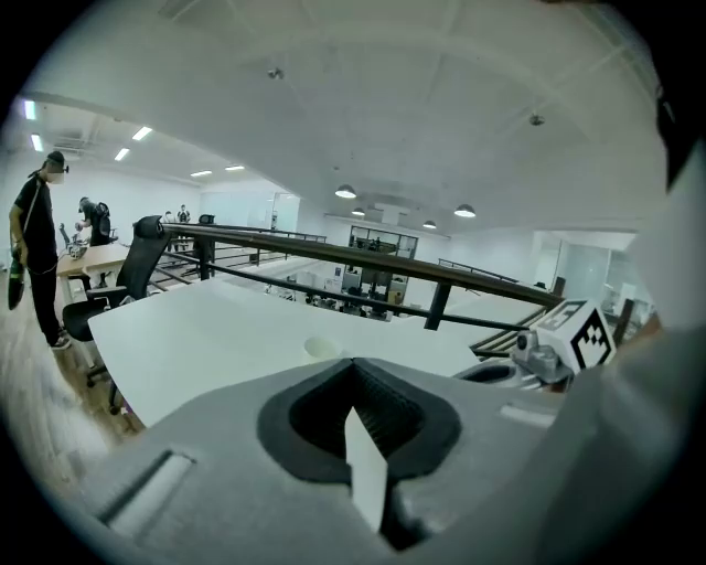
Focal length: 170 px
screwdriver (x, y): no screwdriver in view
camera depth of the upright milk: not in view
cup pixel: <321, 348>
